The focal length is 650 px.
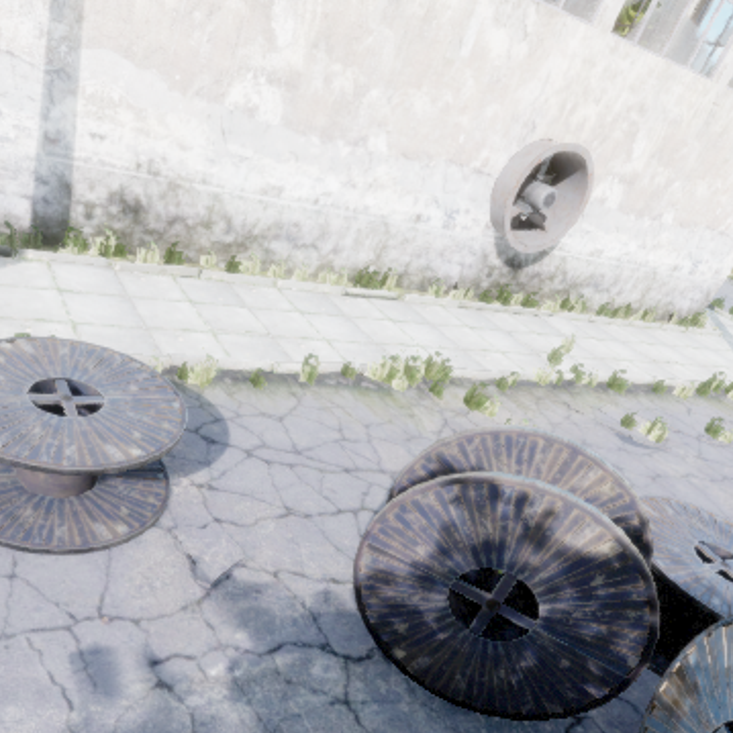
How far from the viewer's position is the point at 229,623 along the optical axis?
4.91 metres

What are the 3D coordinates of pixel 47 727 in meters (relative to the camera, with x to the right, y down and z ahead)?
(-2.01, 2.28, 3.63)

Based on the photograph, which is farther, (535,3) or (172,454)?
(535,3)

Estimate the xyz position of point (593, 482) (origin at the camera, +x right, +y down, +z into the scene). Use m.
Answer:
(1.66, 0.91, 5.06)

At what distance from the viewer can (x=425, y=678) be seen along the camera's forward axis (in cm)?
503

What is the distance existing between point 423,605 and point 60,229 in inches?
341

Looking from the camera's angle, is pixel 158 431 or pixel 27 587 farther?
pixel 158 431

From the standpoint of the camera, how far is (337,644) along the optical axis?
16.8 feet

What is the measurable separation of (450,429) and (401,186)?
588 centimetres

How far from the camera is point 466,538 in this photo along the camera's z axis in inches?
179

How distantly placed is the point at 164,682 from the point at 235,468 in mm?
2829

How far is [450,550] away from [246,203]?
346 inches

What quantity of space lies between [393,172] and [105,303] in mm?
6311

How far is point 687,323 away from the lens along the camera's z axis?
1998 cm

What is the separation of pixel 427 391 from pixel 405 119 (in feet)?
17.7

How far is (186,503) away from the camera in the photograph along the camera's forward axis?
602 cm

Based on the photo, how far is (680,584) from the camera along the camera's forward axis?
20.1ft

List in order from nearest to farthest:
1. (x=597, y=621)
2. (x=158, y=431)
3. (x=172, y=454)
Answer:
(x=597, y=621)
(x=158, y=431)
(x=172, y=454)

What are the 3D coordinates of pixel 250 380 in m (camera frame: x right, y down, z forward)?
(-1.57, 0.22, 8.58)

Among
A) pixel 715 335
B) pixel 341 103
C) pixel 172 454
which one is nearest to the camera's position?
pixel 172 454

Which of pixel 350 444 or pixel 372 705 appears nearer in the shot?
pixel 372 705

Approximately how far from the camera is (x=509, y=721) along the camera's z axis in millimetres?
5069

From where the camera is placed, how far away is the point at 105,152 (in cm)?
1022
